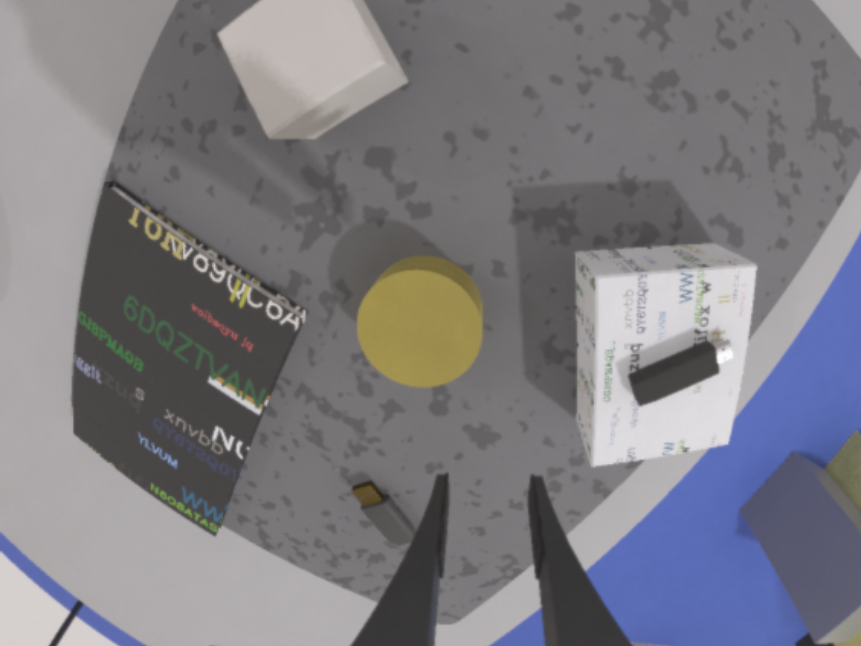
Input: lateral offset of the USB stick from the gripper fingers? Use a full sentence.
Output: Measured sideways from the fingers, the position of the USB stick is 2.1 inches left.
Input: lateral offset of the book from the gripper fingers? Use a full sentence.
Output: Measured sideways from the fingers, the position of the book is 5.9 inches left.
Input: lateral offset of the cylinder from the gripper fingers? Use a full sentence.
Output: Measured sideways from the fingers, the position of the cylinder is 0.9 inches left.
